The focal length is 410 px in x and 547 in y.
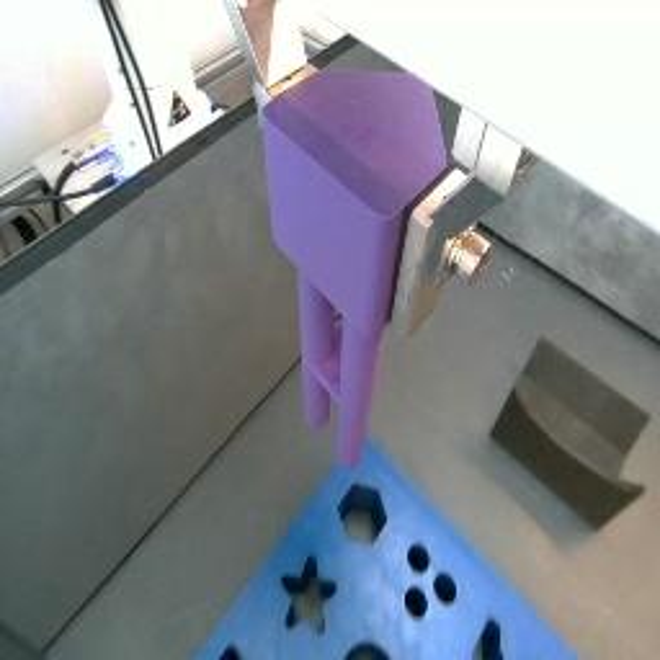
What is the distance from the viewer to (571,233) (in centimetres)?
54.1

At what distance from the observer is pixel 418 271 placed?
13.3 centimetres

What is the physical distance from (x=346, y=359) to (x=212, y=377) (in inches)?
11.44

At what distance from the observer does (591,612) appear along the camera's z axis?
0.36 m

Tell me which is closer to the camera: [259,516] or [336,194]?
[336,194]

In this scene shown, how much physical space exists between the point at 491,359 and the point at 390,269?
1.330 ft

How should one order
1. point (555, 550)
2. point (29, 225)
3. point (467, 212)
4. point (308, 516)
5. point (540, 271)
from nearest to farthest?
point (467, 212) → point (308, 516) → point (555, 550) → point (540, 271) → point (29, 225)

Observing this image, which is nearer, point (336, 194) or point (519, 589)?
point (336, 194)

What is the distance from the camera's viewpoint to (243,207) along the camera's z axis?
45.1 cm

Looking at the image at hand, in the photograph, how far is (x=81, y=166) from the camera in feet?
1.98

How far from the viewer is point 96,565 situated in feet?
1.22

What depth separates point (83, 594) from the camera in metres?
0.37

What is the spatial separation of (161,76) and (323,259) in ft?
1.56

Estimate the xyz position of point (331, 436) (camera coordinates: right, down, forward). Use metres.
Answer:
(0.010, 0.087, 0.450)

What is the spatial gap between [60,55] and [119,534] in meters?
0.70

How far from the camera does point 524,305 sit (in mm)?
535

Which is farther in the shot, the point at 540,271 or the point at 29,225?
the point at 29,225

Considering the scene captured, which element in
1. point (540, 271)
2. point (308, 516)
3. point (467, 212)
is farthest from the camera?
point (540, 271)

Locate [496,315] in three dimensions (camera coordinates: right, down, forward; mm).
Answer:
(229, -17, 528)

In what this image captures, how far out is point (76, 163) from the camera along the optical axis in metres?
0.60

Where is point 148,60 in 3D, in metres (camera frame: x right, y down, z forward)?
(-0.216, -0.254, 0.497)

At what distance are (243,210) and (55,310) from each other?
7.79 inches
